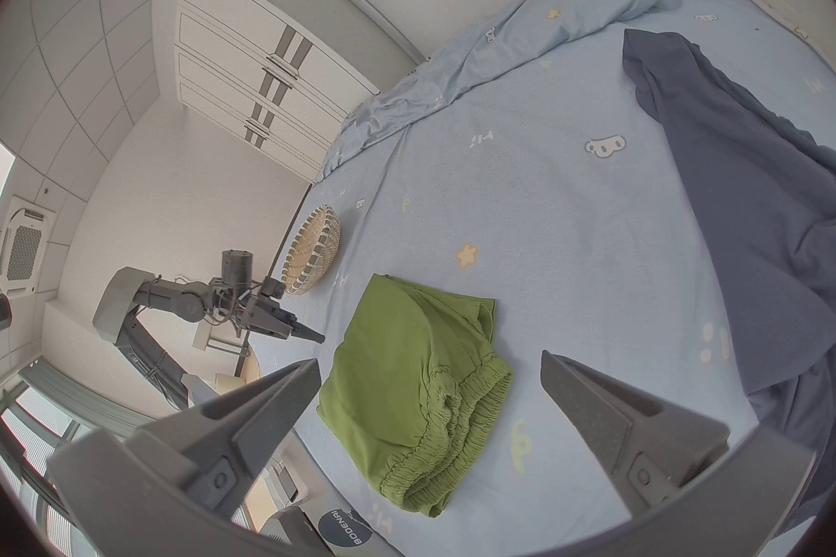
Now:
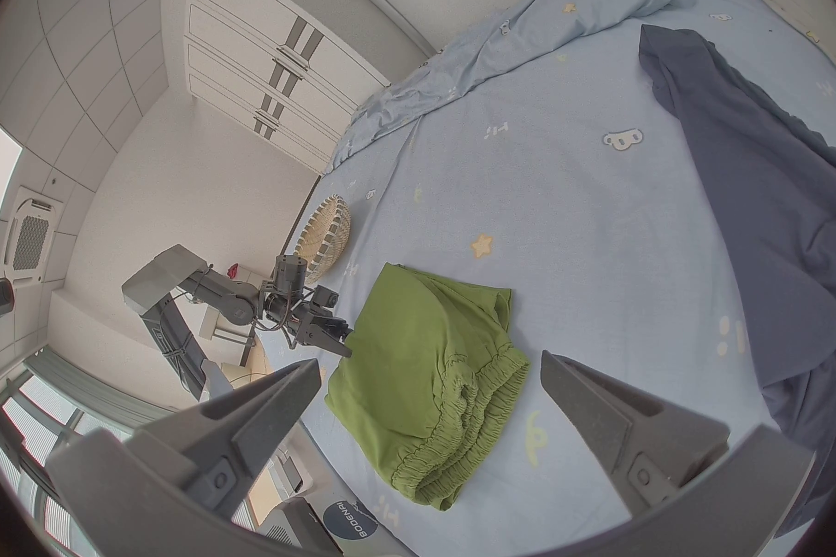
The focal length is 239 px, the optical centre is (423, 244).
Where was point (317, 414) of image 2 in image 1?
[310, 424]
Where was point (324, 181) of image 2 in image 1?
[314, 190]
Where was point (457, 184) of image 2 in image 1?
[443, 193]
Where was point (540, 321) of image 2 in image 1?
[523, 330]
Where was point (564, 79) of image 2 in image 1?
[548, 86]
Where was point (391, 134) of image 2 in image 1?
[380, 143]
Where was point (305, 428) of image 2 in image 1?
[299, 437]
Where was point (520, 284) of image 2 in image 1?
[504, 294]
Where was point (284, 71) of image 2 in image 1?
[274, 80]
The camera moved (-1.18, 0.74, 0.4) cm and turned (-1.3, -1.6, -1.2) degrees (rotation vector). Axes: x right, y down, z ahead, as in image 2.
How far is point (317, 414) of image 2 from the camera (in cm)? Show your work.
In image 1: (310, 424)
Lens distortion: too large to triangulate
Depth ≈ 40.4 cm
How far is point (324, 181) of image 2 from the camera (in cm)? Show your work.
In image 1: (314, 190)
Lens distortion: small
Without the rotation = (314, 190) rotated by (1.3, 1.6, 1.2) degrees = (323, 183)
Shift in y = 183 − 181 = 2 px, too small to triangulate
Depth ≈ 128.1 cm
